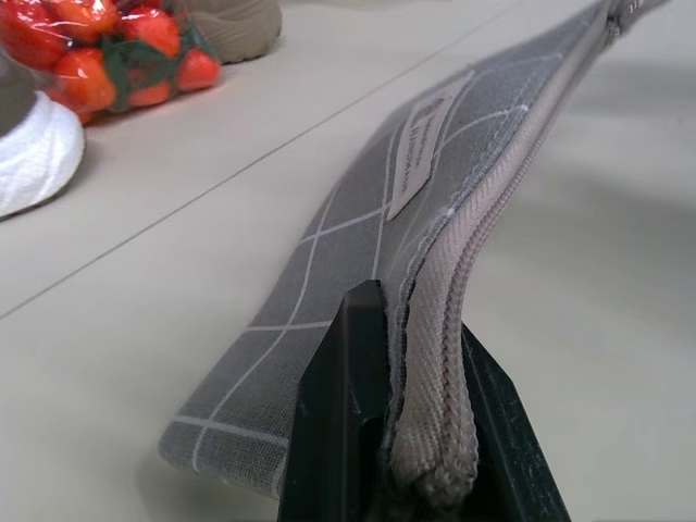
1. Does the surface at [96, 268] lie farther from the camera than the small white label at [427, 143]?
Yes.
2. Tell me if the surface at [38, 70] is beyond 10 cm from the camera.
Yes.
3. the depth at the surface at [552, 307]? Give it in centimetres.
Around 15.0 cm.
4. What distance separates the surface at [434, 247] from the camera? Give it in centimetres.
Approximately 7.0 cm.
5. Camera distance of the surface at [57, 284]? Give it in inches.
7.8 in from the camera.
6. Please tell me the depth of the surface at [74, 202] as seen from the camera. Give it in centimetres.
Around 25.2 cm.
